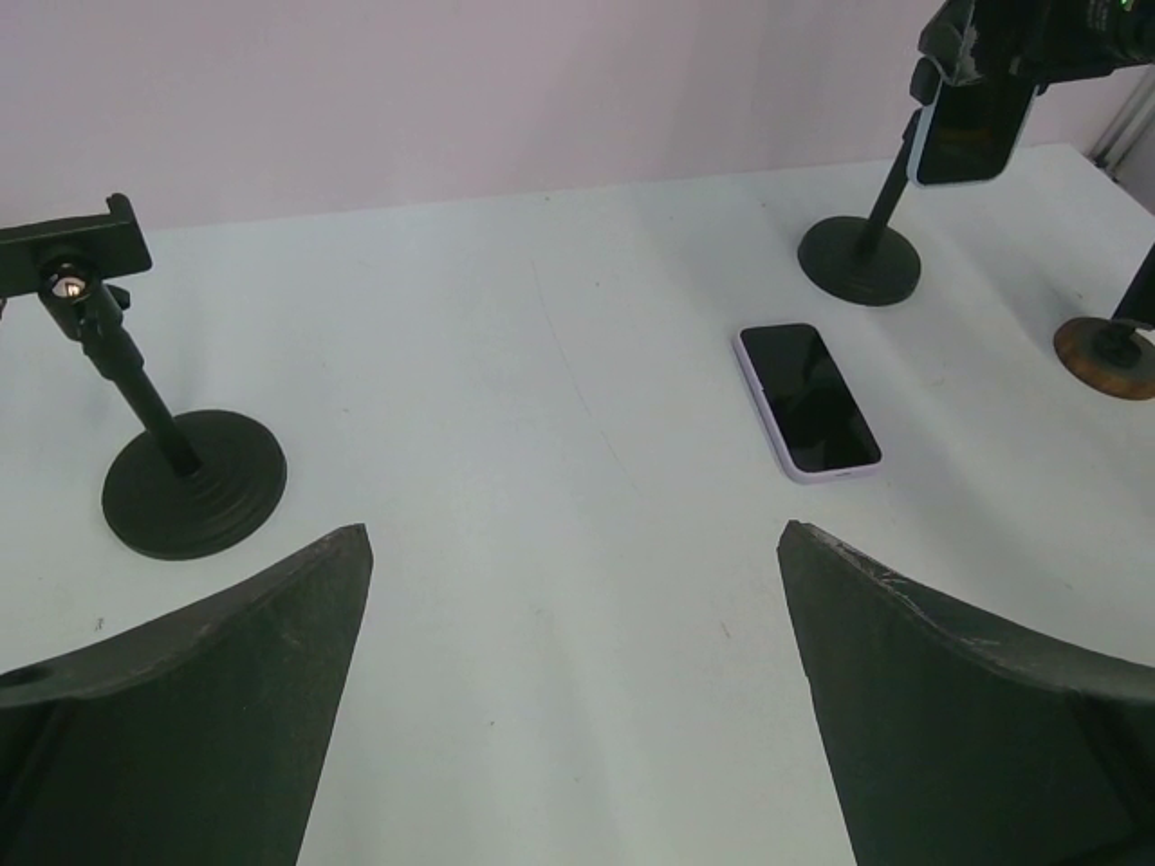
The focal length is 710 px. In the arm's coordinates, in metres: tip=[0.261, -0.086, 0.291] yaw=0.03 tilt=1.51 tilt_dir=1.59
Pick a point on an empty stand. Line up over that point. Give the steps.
Empty stand: at (195, 502)
Where the gripper would land: (551, 783)
Offset right in the picture: about -0.229 m
Offset up in the picture: about 0.159 m
Picture right, in the arm's axes = (cos(yaw), sin(yaw)) = (cos(0.03), sin(0.03)) = (1.000, 0.030)
Picture up, in the arm's axes = (-sin(yaw), cos(yaw)) = (-0.030, 1.000)
Move = offset right * picture right + offset up * picture up = -0.229 * (1.000, 0.030) + 0.159 * (-0.030, 1.000) = (-0.234, 0.152) m
Target = tip + move = (0.261, -0.086) + (-0.234, 0.152) = (0.027, 0.066) m
Length of the move = sqrt((-0.234)^2 + 0.152^2) = 0.279 m
Already lined up (within 0.02 m)? 0.279 >= 0.02, so no
